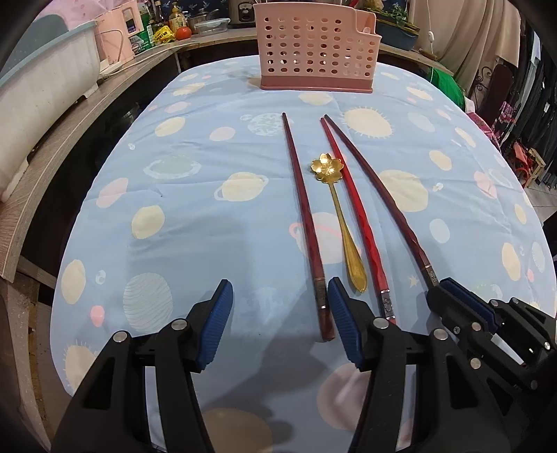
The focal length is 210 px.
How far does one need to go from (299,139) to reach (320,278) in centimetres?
14.5

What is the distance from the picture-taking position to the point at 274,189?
0.174 m

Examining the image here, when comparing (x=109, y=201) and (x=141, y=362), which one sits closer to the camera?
(x=141, y=362)

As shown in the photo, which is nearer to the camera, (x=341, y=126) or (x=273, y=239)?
(x=273, y=239)

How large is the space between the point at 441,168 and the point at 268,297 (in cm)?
23.0

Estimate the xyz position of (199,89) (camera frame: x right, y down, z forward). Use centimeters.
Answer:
(-14.1, -24.2, 30.5)

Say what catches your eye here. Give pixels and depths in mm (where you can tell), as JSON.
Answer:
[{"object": "pink perforated utensil basket", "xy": [315, 45], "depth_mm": 217}, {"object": "gold flower-bowled spoon", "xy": [339, 212], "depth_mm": 161}, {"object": "blue planet-print tablecloth", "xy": [195, 216], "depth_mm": 163}, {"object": "white tub", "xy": [38, 83]}, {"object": "wooden counter", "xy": [52, 139]}]

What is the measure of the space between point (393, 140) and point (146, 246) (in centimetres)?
27.4

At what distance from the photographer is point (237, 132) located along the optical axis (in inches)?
8.61

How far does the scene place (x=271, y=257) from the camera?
0.144 m

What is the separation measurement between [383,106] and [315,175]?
19.1cm

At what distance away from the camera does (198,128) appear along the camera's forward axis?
0.230 meters

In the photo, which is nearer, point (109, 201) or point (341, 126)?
point (109, 201)

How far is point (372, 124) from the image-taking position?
0.225 m

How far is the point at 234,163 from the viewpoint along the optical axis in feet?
0.629

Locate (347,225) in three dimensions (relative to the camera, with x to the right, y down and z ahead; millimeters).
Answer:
(51, 0, 155)

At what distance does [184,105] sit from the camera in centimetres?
27.1

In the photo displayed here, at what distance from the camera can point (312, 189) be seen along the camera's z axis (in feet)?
0.568
